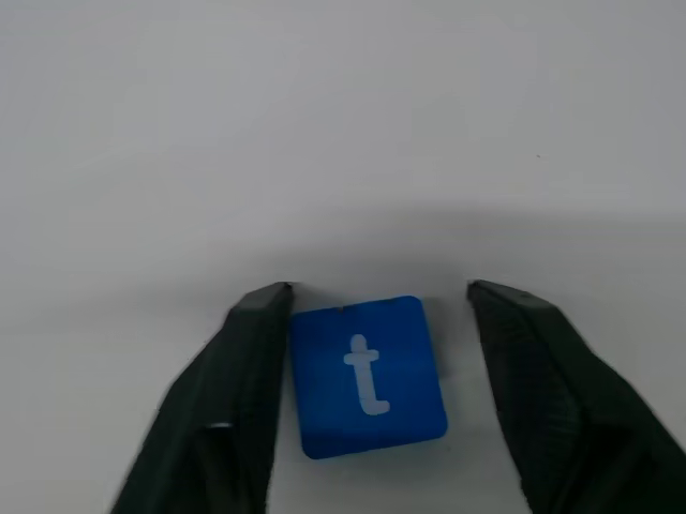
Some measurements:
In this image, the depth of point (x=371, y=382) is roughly 9 centimetres.
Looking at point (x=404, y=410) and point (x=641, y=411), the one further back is point (x=404, y=410).
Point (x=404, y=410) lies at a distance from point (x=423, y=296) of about 3 centimetres.
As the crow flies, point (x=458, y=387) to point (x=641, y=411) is 5 centimetres.
